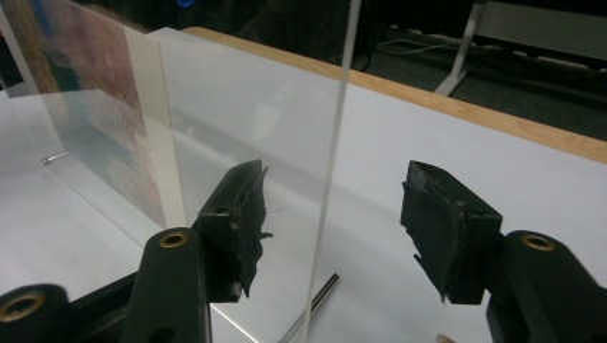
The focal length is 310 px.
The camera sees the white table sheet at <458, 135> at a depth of 352 millimeters.
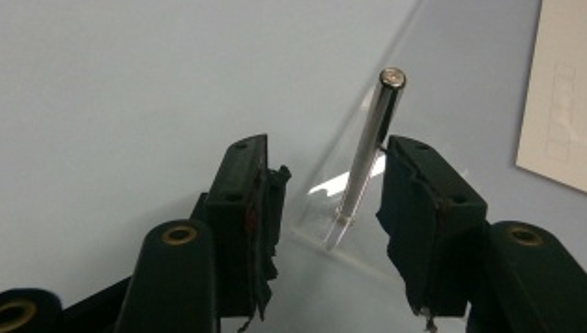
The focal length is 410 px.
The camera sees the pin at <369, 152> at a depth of 91 millimeters.
